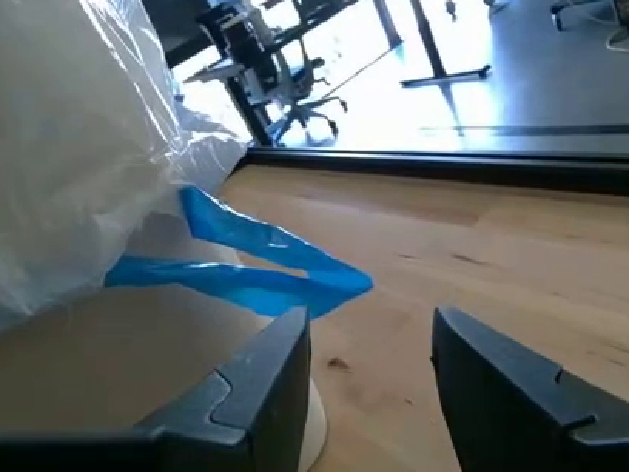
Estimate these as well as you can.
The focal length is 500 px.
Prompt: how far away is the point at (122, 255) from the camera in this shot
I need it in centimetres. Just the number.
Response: 17.9

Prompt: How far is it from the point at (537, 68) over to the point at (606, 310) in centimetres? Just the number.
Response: 288.2

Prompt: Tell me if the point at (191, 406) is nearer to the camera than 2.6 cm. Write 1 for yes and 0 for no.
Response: 0

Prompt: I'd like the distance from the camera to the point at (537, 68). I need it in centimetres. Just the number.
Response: 274.7

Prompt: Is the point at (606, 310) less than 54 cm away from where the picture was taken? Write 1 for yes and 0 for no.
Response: 1

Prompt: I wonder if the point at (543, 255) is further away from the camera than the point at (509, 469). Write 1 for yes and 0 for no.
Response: 1

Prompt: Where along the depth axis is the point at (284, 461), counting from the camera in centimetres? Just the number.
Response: 7.4

